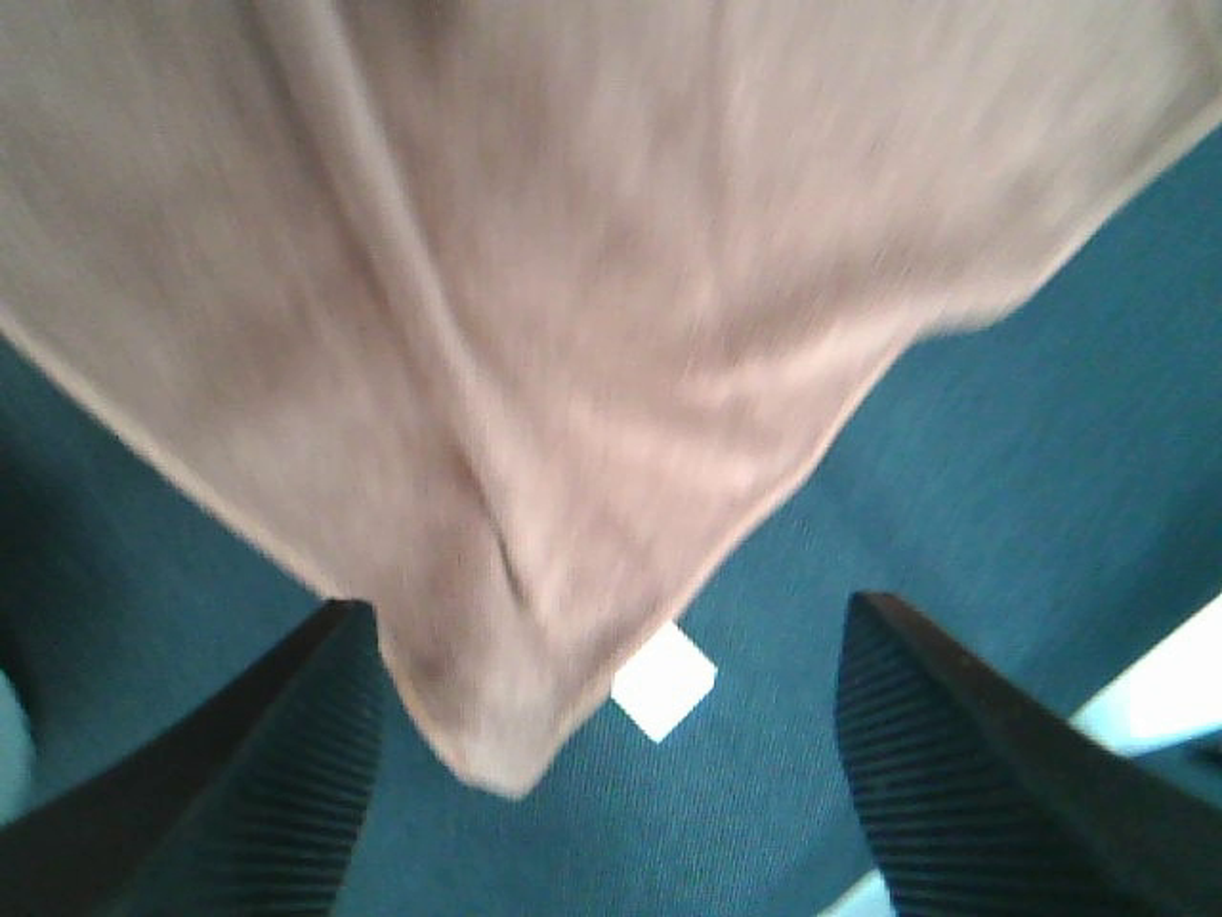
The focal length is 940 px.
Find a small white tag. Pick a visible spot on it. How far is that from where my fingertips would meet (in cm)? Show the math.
Where the fingertips would meet: at (606, 663), depth ≈ 12.1 cm
Small white tag: at (669, 677), depth ≈ 31.1 cm
Ahead = object depth - fingertip depth = 31.1 - 12.1 = 19.0 cm
Right of the fingertips ≈ 2.0 cm
Down from the fingertips ≈ 5.4 cm
Total distance = sqrt(ahead^2 + right^2 + down^2) = sqrt(19.0^2 + 2.0^2 + 5.4^2) = 19.9 cm
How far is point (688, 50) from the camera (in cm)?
26.2
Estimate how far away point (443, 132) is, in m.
0.253
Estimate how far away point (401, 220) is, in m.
0.255
